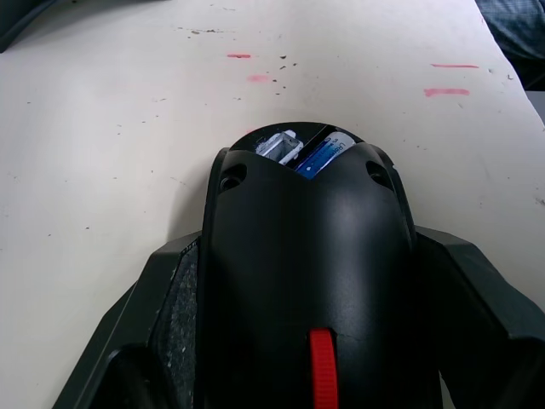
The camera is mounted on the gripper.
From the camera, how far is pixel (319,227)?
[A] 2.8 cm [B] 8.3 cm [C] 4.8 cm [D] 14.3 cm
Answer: [B] 8.3 cm
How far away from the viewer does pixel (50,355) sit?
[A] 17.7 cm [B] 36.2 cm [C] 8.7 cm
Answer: [C] 8.7 cm
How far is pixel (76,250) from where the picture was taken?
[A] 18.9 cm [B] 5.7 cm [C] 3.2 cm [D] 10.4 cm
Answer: [D] 10.4 cm
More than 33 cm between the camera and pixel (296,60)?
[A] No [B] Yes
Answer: [A] No
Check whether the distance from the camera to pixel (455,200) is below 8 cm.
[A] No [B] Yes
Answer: [A] No
